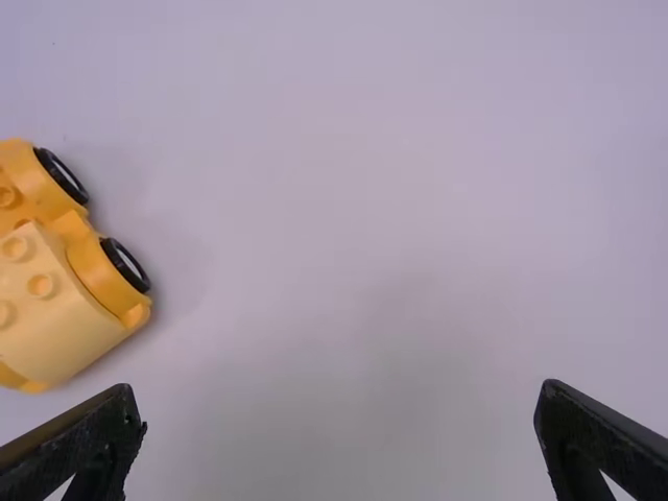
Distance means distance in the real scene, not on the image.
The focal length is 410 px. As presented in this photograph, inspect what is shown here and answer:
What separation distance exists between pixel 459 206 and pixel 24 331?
185mm

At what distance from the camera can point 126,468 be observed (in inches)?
3.55

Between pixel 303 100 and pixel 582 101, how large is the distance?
154 mm

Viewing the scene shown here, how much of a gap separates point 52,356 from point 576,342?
0.722 ft

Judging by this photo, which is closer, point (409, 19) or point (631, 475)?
point (631, 475)

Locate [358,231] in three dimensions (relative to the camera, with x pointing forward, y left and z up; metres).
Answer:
(0.194, -0.011, 0.011)

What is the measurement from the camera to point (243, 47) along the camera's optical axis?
209 mm

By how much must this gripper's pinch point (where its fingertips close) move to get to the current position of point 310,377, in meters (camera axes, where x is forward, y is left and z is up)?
(0.083, 0.011, -0.018)

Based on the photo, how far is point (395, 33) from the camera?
221mm

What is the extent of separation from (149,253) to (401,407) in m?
0.13

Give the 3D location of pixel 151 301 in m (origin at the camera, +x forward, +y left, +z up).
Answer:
(0.178, 0.080, -0.020)

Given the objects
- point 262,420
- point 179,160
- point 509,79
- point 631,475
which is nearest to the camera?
point 631,475

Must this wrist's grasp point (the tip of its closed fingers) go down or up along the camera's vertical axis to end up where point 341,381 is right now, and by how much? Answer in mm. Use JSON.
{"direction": "down", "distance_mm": 20}

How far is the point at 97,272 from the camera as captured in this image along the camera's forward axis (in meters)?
0.15

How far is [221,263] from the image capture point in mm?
185

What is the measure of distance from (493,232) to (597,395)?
3.52 inches

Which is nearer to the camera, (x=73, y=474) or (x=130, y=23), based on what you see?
(x=73, y=474)

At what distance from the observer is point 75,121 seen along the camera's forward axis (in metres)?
0.19

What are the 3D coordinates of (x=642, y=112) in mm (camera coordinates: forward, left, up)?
(227, -172, 80)

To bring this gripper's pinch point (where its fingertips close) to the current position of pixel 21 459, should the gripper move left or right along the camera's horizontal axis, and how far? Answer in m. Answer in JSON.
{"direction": "left", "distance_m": 0.049}

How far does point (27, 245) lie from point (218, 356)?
8.1 cm

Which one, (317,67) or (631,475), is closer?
(631,475)

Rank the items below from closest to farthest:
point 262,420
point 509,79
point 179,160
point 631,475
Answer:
1. point 631,475
2. point 262,420
3. point 179,160
4. point 509,79

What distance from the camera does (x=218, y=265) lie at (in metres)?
0.18

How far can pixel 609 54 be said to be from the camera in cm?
23.3

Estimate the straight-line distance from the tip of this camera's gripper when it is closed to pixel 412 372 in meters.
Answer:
0.10

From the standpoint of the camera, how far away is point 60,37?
0.657ft
